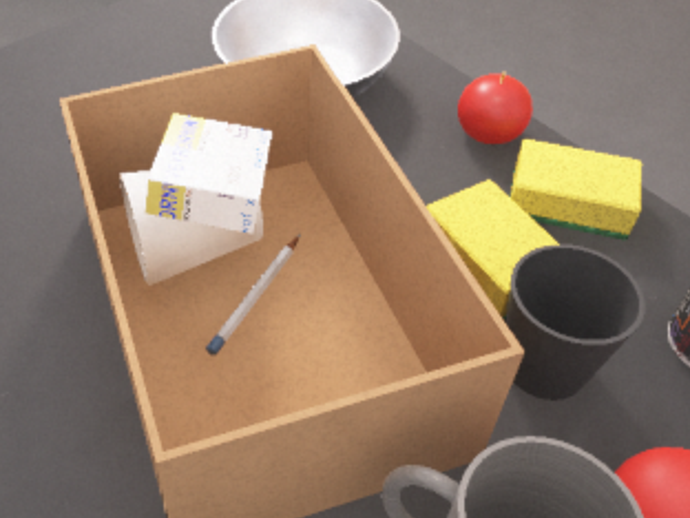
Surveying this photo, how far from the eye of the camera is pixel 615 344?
0.507 meters

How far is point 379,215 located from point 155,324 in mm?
180

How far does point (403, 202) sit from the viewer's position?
0.530m

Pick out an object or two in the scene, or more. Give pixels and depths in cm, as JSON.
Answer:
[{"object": "box", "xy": [208, 173], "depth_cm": 52.2}, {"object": "bowl", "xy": [312, 18], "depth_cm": 80.7}]

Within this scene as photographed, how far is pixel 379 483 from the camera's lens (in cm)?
50.5

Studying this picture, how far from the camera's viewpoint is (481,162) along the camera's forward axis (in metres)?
0.720

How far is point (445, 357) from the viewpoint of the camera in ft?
1.751

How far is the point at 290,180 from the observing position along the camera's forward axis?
687 mm

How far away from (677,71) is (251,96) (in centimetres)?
152.1

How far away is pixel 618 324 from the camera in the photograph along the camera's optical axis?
0.545 meters

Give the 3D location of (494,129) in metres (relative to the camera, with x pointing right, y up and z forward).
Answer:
(0.124, 0.110, 0.702)

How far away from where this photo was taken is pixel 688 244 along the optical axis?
67.2 centimetres

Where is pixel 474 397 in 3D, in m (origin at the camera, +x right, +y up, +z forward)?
(0.070, -0.076, 0.464)

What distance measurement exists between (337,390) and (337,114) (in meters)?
0.202
